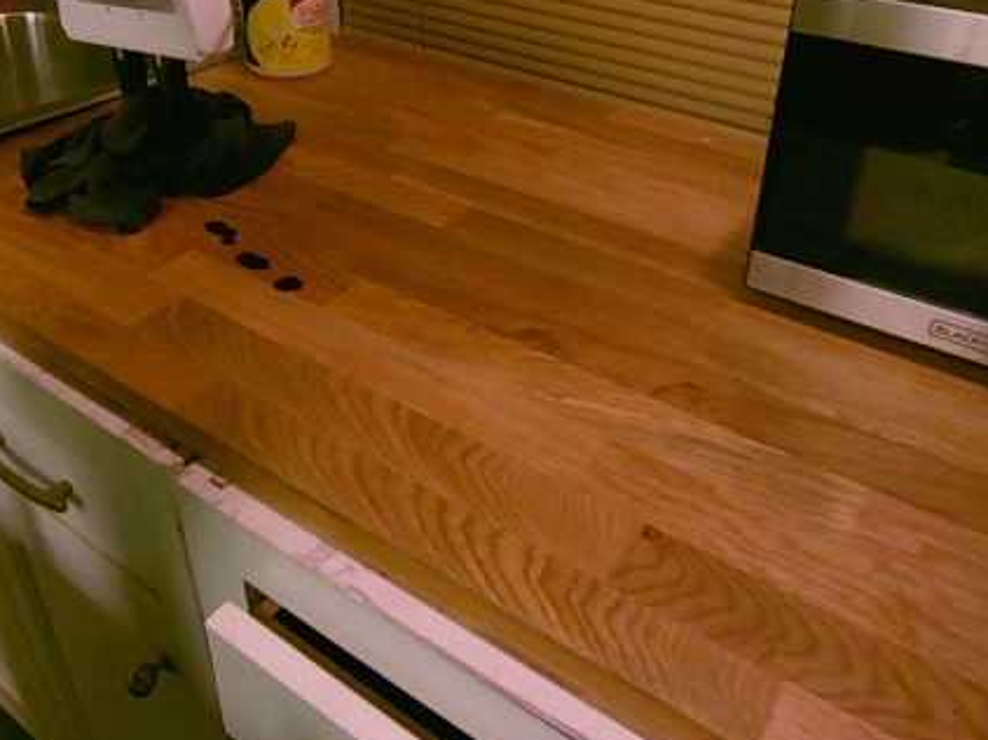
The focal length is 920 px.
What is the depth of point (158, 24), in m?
0.796
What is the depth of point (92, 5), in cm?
84.0
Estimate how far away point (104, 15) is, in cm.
83.5
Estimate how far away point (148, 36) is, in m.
0.809
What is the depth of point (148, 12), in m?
0.798
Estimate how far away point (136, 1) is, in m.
0.806
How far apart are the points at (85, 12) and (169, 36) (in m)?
0.117
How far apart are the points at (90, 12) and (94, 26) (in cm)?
1.3
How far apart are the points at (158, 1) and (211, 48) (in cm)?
6.3
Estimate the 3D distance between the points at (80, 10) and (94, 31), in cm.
2.4
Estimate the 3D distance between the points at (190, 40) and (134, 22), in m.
0.074
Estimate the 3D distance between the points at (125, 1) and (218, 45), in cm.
10.3
